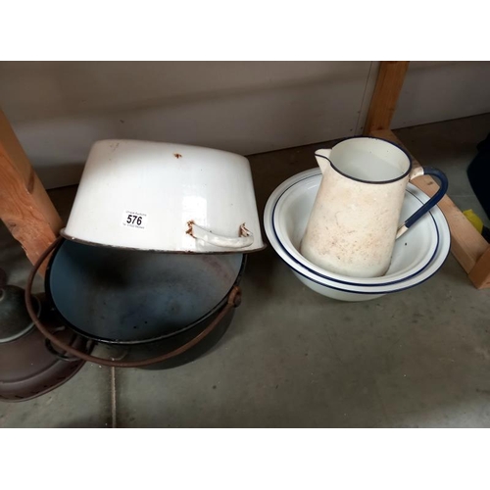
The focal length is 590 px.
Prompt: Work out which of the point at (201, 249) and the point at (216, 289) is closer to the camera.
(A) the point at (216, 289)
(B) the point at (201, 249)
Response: B

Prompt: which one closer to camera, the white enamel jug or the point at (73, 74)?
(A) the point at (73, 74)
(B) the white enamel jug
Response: B

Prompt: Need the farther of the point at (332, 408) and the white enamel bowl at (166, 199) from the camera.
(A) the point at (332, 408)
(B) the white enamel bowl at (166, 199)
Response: A

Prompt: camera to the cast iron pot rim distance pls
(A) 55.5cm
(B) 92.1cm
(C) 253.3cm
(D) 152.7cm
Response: B

